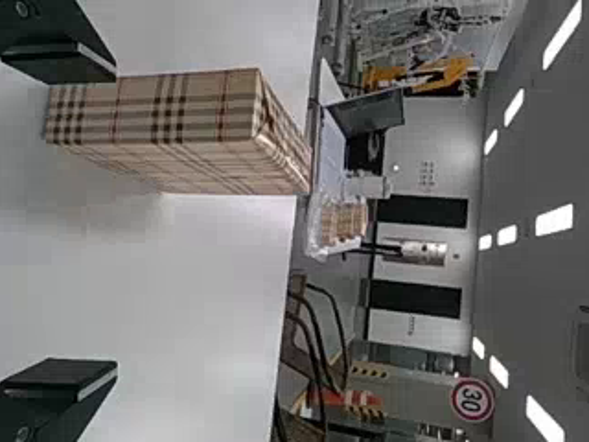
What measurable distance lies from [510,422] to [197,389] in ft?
23.625

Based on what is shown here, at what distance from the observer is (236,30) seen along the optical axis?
351 mm

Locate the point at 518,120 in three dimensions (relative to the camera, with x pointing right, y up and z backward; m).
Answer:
(4.043, 1.814, -7.051)

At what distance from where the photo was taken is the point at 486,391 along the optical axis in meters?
4.274

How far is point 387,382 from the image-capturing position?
7642mm

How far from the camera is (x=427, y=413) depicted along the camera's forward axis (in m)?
7.247

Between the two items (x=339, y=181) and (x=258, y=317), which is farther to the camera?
(x=339, y=181)

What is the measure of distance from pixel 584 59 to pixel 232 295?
5.540 metres

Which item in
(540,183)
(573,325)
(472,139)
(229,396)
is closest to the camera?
(229,396)

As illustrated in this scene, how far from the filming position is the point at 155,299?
28.3cm

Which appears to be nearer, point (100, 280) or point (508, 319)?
point (100, 280)

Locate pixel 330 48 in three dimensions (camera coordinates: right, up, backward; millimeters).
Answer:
(378, 1799, -4145)

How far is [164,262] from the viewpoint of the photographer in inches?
11.42

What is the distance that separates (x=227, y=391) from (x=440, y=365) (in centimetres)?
1094.5

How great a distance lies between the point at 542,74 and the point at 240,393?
7.053 m

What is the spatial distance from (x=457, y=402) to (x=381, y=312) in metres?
6.396

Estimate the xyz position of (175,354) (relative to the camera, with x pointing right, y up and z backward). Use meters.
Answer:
(-0.092, -0.104, -0.313)

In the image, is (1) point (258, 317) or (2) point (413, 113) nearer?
(1) point (258, 317)

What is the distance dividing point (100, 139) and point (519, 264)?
7.144 metres

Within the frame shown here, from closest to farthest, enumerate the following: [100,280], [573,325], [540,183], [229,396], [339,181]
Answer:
[100,280], [229,396], [339,181], [573,325], [540,183]

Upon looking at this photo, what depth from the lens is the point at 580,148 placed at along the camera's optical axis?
169.60 inches

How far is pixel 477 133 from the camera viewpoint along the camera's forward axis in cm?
1016.4

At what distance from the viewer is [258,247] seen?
464 mm
